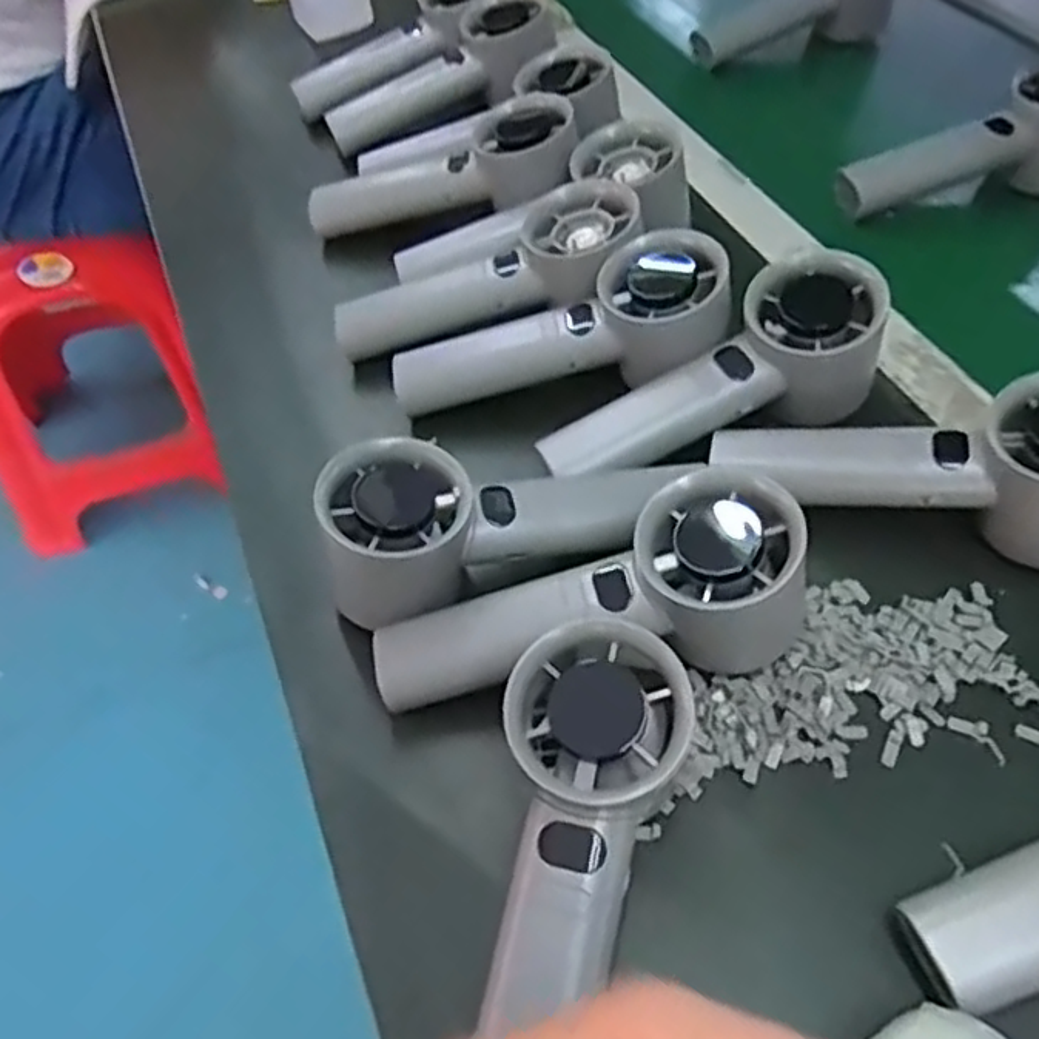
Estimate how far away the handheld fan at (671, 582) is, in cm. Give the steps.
Opposite edges: (374, 634), (806, 588)
Real size ≈ 15.9 cm
Size in pixels = √((806 − 374)² + (634 − 588)²) = 434 px
Focal length ≈ 890 px
Distance from the camera = focal length × real size / size in pixels = 890 × 15.9 / 434 = 32.6 cm
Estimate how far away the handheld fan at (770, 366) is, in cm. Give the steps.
Opposite edges: (553, 476), (844, 252)
Real size ≈ 16.1 cm
Size in pixels = √((844 − 553)² + (476 − 252)²) = 367 px
Distance from the camera = focal length × real size / size in pixels = 890 × 16.1 / 367 = 39.0 cm
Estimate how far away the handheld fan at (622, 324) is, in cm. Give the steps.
Opposite edges: (407, 414), (728, 257)
Real size ≈ 16.6 cm
Size in pixels = √((728 − 407)² + (414 − 257)²) = 357 px
Distance from the camera = focal length × real size / size in pixels = 890 × 16.6 / 357 = 41.4 cm
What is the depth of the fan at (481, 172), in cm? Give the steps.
Opposite edges: (321, 237), (575, 123)
Real size ≈ 16.0 cm
Size in pixels = √((575 − 321)² + (237 − 123)²) = 278 px
Distance from the camera = focal length × real size / size in pixels = 890 × 16.0 / 278 = 51.2 cm
